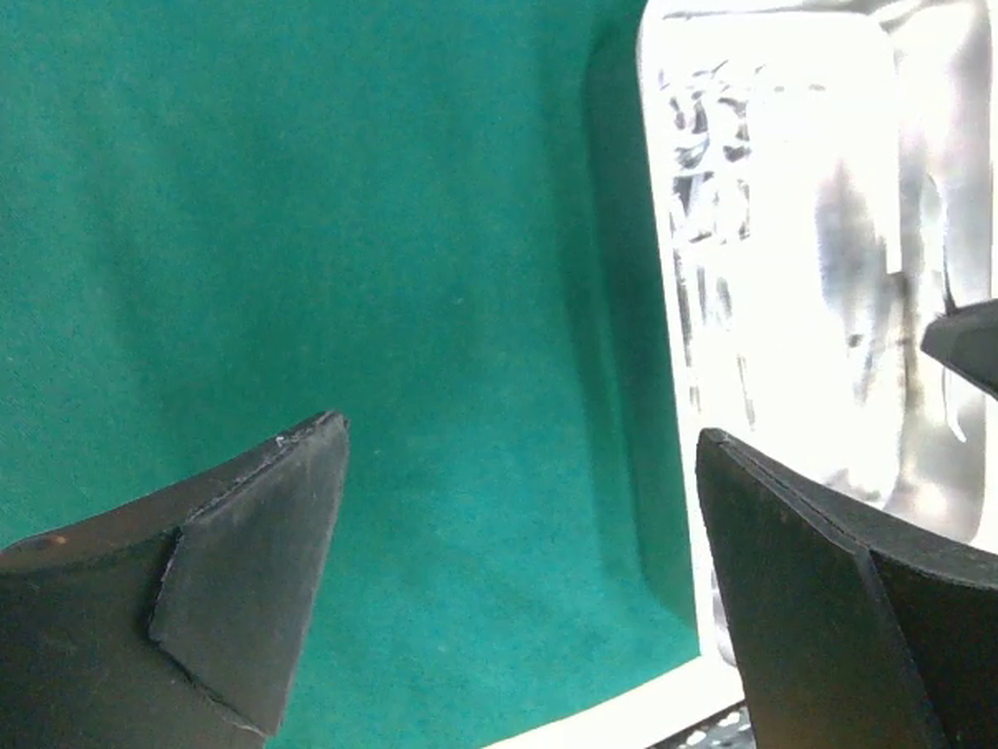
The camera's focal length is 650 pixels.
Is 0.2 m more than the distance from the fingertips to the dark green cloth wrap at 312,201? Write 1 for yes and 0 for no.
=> 1
